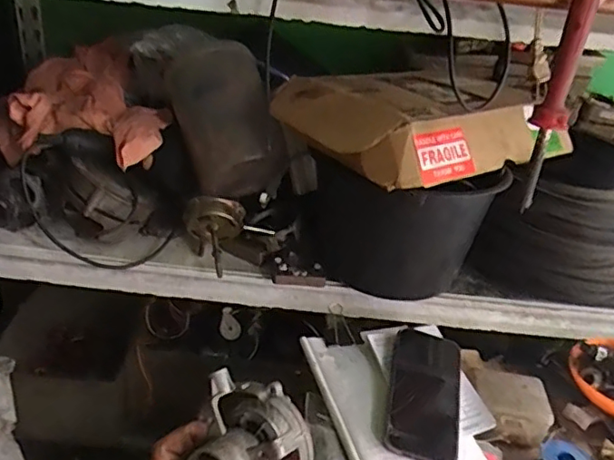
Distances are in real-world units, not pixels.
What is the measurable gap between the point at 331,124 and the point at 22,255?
46.2 centimetres

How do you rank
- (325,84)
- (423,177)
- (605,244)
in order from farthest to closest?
(605,244), (325,84), (423,177)

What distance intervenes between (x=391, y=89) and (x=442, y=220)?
0.169m

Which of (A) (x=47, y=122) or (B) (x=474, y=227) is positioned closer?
(B) (x=474, y=227)

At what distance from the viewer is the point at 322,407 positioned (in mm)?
656

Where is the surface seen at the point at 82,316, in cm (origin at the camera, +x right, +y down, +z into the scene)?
(-41.1, 15.8, 102.7)

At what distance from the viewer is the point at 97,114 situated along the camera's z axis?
80.2 centimetres

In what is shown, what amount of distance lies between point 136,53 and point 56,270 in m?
0.351

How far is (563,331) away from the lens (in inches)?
32.06

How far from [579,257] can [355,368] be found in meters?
0.343

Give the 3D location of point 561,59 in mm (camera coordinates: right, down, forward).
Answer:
(201, -134, 468)

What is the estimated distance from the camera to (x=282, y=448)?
1.025ft

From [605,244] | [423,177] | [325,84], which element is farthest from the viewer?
[605,244]

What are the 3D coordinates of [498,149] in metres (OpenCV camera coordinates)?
(0.217, -0.091, 0.667)

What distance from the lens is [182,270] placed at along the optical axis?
2.557 ft

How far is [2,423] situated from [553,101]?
0.825m

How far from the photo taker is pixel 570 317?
31.64 inches

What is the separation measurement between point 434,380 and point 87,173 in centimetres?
75.0

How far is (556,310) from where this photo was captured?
0.801 m

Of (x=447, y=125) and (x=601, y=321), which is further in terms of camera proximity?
(x=601, y=321)

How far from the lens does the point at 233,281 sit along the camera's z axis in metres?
0.776

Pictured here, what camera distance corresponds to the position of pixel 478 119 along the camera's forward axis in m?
0.656
